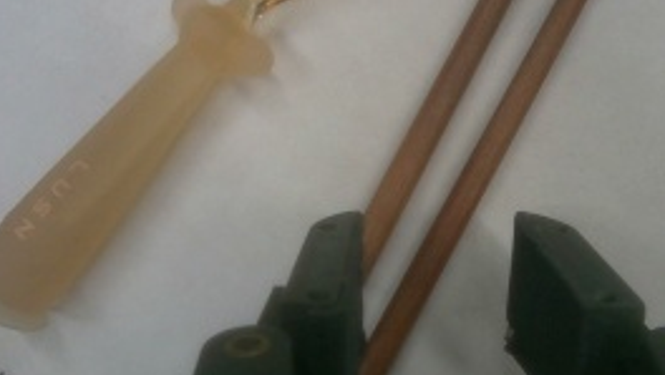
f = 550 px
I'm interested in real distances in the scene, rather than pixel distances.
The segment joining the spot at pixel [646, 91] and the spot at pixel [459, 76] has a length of 0.041 m.
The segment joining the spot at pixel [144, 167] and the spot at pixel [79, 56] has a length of 0.037 m.
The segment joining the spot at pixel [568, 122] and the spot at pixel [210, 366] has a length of 0.092 m.
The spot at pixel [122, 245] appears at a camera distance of 0.129 m.
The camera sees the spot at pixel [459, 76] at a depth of 0.122 m.
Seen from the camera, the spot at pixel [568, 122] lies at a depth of 0.118 m.
